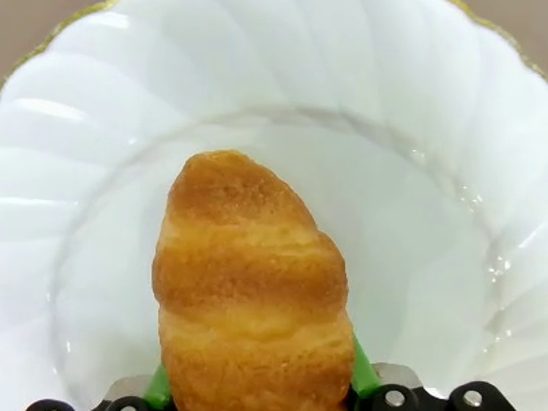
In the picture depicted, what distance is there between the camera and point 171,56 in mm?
118

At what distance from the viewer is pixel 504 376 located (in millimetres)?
151

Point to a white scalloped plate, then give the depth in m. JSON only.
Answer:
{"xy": [445, 123], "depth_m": 0.128}

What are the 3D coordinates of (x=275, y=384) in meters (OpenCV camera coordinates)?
(0.001, 0.038, 0.099)

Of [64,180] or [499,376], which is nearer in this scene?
[64,180]

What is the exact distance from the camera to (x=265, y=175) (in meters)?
0.115

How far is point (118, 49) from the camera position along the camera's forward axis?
0.116m

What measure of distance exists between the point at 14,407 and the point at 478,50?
18.4 cm

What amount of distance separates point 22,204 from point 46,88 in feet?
0.112

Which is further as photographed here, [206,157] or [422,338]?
[422,338]

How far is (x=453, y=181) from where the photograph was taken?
0.439 ft

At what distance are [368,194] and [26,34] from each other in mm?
109

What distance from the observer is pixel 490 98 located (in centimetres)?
12.5

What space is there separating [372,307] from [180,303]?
0.218 feet

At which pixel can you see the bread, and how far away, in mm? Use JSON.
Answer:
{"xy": [255, 300], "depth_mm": 103}

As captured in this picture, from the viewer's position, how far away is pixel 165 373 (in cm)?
11.4

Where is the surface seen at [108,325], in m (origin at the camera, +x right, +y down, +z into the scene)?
(-0.050, 0.037, 0.142)

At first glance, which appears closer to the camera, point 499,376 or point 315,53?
point 315,53

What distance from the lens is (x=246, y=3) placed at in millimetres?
115
